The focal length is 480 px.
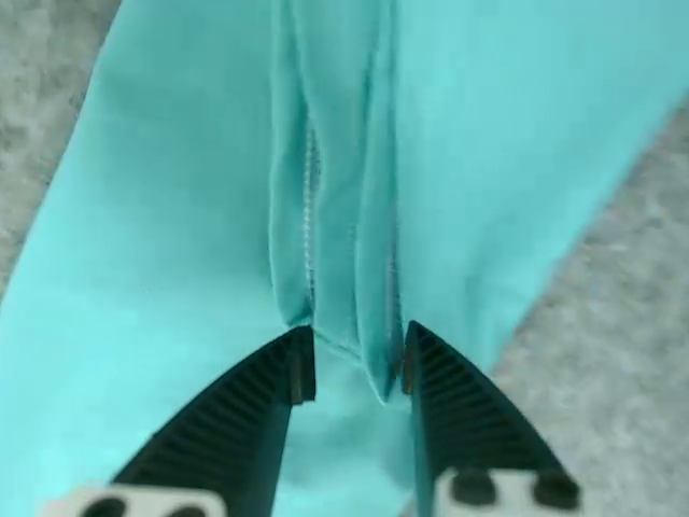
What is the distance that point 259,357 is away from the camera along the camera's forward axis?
0.376 ft

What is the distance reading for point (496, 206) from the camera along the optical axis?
131 millimetres

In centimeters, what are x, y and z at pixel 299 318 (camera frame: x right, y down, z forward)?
(-1.2, 1.7, 14.0)

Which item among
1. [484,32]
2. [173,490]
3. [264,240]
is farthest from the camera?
[264,240]

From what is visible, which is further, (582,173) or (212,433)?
(582,173)

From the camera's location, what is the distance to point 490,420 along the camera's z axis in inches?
3.53

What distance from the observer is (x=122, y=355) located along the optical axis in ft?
0.540

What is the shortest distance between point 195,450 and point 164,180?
0.084m

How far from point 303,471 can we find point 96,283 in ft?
0.296

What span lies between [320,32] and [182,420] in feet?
0.298

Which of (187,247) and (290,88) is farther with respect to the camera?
(187,247)

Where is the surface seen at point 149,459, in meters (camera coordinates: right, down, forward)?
(-0.033, 0.034, 0.082)

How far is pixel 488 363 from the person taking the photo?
15.9 centimetres

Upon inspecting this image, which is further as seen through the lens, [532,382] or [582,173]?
[532,382]

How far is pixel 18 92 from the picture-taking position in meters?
0.136

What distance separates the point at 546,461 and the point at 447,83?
3.42 inches

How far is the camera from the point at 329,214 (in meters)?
0.131

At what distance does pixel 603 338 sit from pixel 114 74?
0.169 m

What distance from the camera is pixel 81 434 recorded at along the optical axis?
17.7cm

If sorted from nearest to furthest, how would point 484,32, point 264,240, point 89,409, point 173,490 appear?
point 173,490 < point 484,32 < point 264,240 < point 89,409

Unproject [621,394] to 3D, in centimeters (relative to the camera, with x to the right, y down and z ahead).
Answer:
(9.7, 4.7, 16.9)

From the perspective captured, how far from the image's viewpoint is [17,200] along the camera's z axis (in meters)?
0.147

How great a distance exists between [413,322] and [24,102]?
0.125 metres
